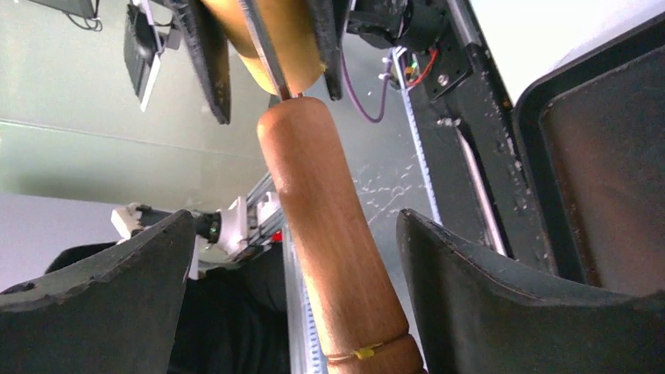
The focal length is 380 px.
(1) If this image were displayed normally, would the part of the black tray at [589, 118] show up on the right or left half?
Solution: Right
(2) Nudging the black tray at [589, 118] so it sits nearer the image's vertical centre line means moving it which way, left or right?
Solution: Left
